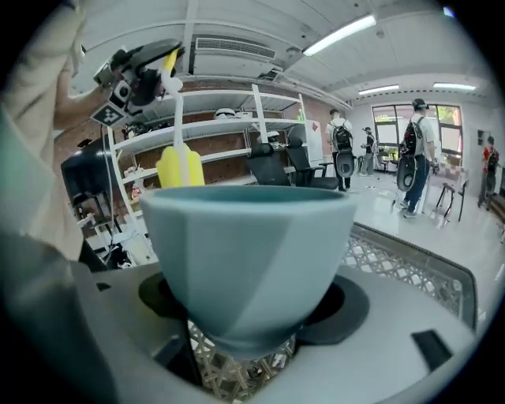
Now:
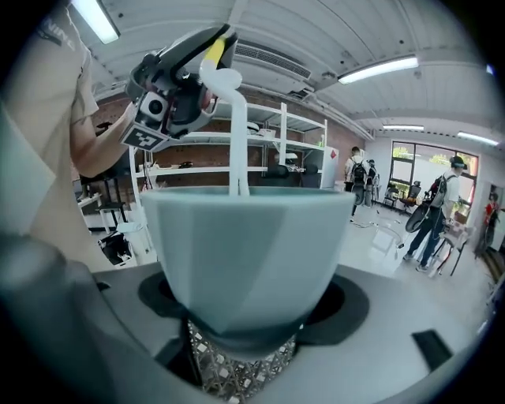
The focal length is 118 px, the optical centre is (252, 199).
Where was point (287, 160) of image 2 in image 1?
[270, 138]
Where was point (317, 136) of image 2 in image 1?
[295, 112]
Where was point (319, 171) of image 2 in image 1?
[304, 144]
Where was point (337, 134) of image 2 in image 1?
[315, 109]
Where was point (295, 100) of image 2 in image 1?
[266, 82]
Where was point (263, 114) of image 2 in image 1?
[237, 99]
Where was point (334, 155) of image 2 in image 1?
[315, 127]
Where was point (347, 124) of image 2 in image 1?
[323, 97]
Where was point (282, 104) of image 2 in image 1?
[254, 85]
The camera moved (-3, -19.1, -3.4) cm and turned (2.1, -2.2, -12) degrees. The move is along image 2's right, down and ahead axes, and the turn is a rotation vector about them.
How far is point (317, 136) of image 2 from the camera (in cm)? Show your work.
In image 1: (295, 112)
Lens distortion: too large to triangulate
Depth by eye ≈ 253.5 cm
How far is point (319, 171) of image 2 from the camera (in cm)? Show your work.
In image 1: (304, 144)
Lens distortion: too large to triangulate
Depth by eye ≈ 203.8 cm
